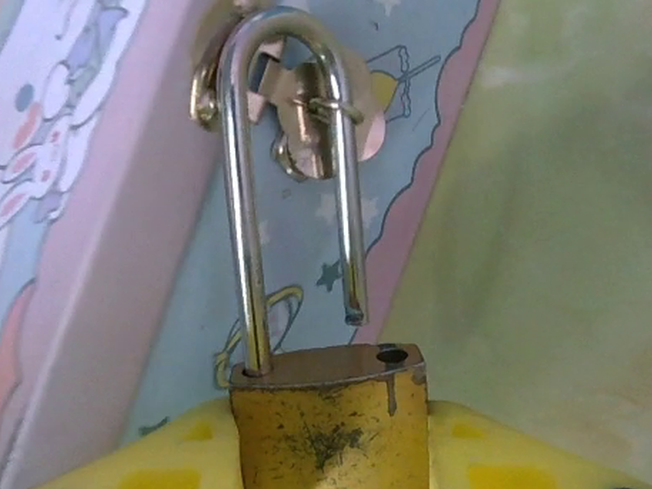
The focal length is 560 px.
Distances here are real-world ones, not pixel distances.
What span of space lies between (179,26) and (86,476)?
6.0 cm

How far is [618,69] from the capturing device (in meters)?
0.108

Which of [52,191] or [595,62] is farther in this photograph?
[595,62]

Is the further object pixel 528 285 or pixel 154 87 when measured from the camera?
pixel 528 285

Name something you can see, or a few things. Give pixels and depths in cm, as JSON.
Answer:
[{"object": "scratched brass padlock", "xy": [324, 459], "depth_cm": 7.8}]

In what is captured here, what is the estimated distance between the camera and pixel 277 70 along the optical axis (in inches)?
3.39

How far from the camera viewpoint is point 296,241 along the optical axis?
0.103 meters

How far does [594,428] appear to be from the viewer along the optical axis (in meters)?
0.097

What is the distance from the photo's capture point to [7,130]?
0.102 meters

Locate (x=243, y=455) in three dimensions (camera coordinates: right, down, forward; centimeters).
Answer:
(-1.2, 3.0, 8.0)

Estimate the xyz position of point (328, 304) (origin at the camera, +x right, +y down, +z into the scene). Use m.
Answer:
(0.001, 0.012, 0.109)

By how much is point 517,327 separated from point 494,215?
0.94 inches

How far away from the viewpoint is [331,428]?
7.8 cm

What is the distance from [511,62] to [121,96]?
0.086 meters

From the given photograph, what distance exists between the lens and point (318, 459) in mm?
79

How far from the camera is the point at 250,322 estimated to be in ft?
0.273

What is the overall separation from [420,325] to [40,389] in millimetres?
76
